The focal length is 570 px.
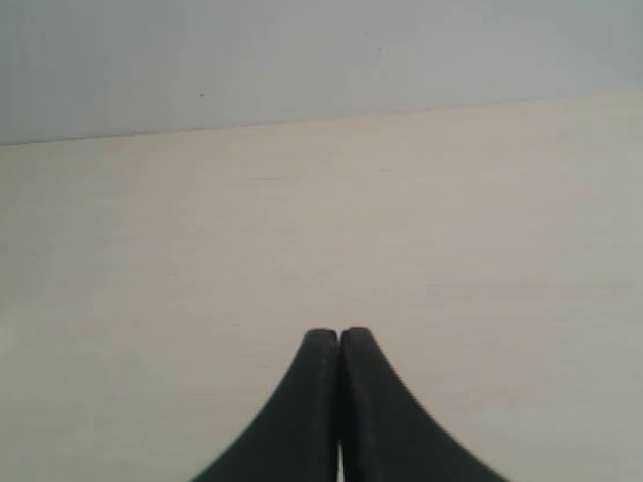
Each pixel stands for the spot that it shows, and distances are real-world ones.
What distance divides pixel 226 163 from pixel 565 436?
1.367ft

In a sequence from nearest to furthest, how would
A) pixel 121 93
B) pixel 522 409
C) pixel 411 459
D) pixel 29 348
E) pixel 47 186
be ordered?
pixel 411 459
pixel 522 409
pixel 29 348
pixel 47 186
pixel 121 93

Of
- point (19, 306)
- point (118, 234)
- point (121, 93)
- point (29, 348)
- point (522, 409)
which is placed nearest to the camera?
point (522, 409)

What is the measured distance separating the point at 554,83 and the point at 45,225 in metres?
0.567

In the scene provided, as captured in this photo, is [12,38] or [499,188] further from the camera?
[12,38]

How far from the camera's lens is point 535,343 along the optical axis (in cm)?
35.4

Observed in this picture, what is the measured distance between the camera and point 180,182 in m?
0.570

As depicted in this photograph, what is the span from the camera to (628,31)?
62.5 cm

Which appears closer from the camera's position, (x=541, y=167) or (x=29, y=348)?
(x=29, y=348)

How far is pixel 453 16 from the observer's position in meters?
0.606

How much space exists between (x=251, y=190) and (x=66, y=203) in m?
0.178

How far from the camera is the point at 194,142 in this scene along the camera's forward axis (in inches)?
25.54

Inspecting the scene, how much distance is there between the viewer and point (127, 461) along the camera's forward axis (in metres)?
0.312

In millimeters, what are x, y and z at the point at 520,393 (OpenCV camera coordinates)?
(112, 86, 324)

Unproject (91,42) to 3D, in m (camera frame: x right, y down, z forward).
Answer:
(-0.245, -0.213, 0.607)

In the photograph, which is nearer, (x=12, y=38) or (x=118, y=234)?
(x=118, y=234)

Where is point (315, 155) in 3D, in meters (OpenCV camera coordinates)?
(-0.006, -0.091, 0.599)

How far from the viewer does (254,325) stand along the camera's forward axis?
39.0 cm

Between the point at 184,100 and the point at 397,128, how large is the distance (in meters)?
0.248

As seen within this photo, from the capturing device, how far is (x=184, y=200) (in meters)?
0.541

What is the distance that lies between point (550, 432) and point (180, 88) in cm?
52.1

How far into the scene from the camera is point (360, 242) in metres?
0.459

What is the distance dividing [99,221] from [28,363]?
0.170 meters
